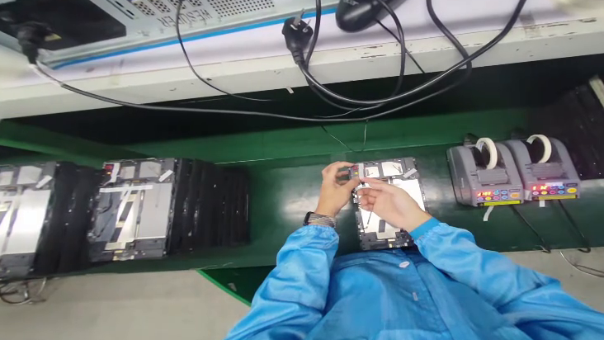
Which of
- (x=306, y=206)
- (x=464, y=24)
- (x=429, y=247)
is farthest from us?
(x=306, y=206)

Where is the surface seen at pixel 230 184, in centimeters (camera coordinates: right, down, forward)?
(-17.6, 4.9, 72.7)

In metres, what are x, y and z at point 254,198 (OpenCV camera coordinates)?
(-0.128, 0.107, 0.786)

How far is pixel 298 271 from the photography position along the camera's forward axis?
1.399 feet

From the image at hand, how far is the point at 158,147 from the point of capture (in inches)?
31.27

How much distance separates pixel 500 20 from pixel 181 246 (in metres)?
0.679

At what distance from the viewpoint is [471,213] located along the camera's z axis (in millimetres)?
586

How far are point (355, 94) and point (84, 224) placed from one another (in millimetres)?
583

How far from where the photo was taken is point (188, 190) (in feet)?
1.915

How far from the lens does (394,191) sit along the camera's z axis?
0.446m

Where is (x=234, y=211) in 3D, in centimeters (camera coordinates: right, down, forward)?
(-16.6, 14.2, 73.2)

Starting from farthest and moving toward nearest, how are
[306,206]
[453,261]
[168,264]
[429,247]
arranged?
[306,206], [168,264], [429,247], [453,261]

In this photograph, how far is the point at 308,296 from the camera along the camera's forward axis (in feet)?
1.327

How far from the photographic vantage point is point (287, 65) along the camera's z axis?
0.334m

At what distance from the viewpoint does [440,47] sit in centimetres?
27.1

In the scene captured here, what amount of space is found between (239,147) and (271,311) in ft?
1.841

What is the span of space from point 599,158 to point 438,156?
33.5 centimetres

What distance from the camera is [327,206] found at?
20.03 inches

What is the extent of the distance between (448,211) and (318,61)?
1.833 ft

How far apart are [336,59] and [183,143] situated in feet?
2.068

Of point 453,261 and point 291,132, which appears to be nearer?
point 453,261

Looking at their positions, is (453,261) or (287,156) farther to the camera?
(287,156)

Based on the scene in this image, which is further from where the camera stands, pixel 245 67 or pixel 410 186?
pixel 410 186
